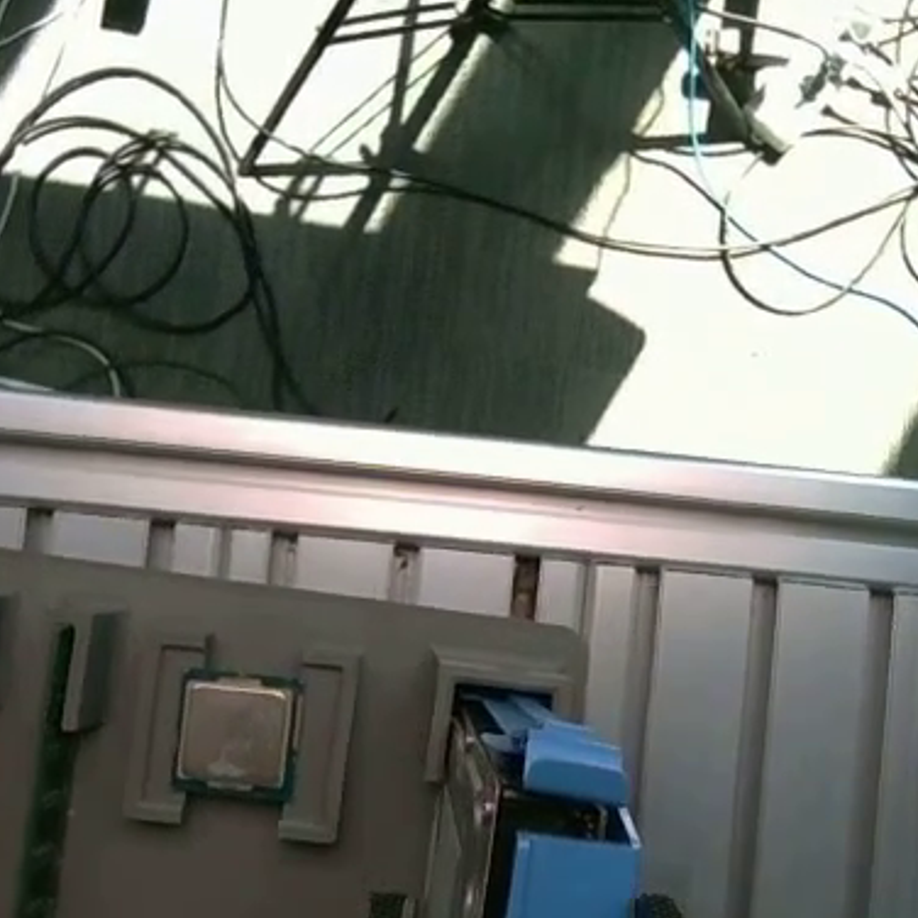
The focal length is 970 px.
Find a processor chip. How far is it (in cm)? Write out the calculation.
Position in the image: (238, 719)
Endpoints: (231, 793), (242, 676)
Span in pixels = √((242 − 231)² + (793 − 676)²) = 118 px
Actual span ≈ 3.6 cm
Distance from the camera = focal length × actual span / span in pixels = 970 × 3.6 / 118 = 29.6 cm
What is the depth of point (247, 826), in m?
0.30
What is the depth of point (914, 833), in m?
0.32
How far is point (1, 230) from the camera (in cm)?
116.3
